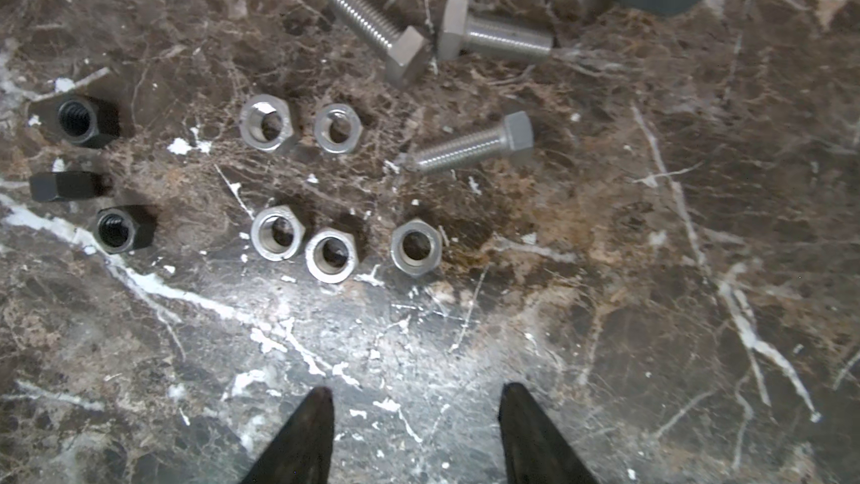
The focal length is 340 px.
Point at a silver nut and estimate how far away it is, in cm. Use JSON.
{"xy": [416, 258], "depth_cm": 16.8}
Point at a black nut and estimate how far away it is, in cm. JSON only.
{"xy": [125, 224], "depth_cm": 17.0}
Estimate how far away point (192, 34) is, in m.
0.165
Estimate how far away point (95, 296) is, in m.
0.174
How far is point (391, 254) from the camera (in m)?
0.168
